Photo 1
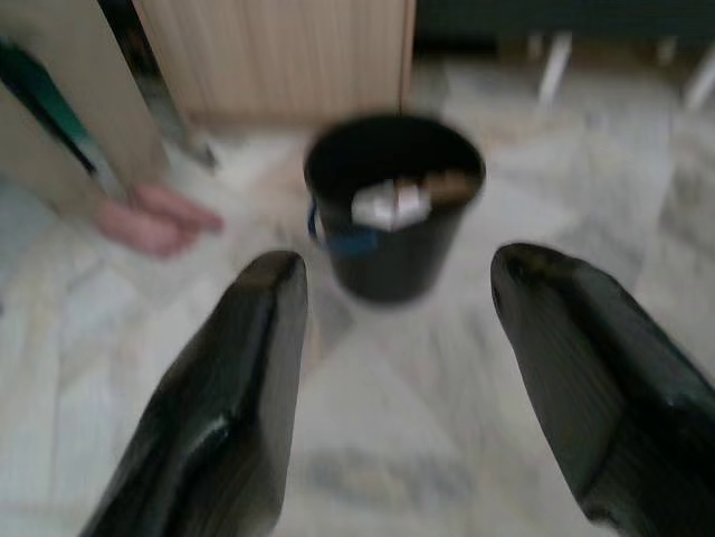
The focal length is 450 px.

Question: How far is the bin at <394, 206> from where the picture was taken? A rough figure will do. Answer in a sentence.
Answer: Along the camera's viewing axis, the bin at <394, 206> is 64cm out.

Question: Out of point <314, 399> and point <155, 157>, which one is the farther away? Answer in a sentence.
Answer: Out of point <314, 399> and point <155, 157>, the one further from the camera is point <155, 157>.

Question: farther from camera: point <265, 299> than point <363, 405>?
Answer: No

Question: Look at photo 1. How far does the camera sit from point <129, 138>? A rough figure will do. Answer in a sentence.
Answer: The distance from the camera to point <129, 138> comes out to 87cm.

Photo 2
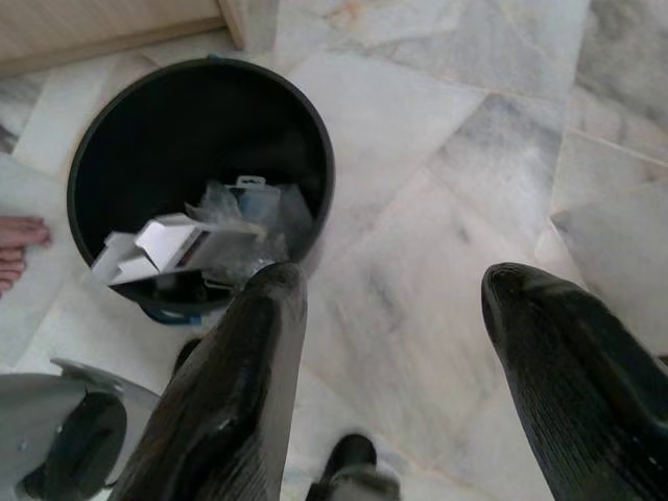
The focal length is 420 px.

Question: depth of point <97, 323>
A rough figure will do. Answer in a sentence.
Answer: Seen from the camera, point <97, 323> lies at a depth of 68cm.

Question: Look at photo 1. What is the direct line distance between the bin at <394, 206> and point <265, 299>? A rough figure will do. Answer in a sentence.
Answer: The distance separating the bin at <394, 206> and point <265, 299> is roughly 58cm.

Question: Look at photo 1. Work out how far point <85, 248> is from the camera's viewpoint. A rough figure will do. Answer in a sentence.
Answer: Relative to the camera, point <85, 248> sits at a depth of 96cm.

